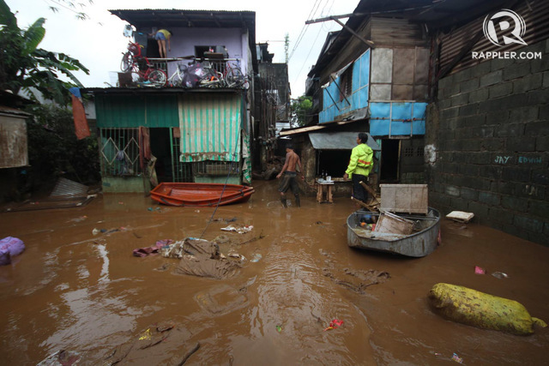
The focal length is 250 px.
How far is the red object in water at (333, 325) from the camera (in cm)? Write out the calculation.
Opposite edges: (324, 329), (343, 321)
Physical size: about 22.4 cm
Apparent size = sqrt((343 - 324)^2 + (329 - 321)^2) = 21 px
Distance from the camera = focal length * physical size / apparent size = 250 * 22.4 / 21 = 266.7 cm
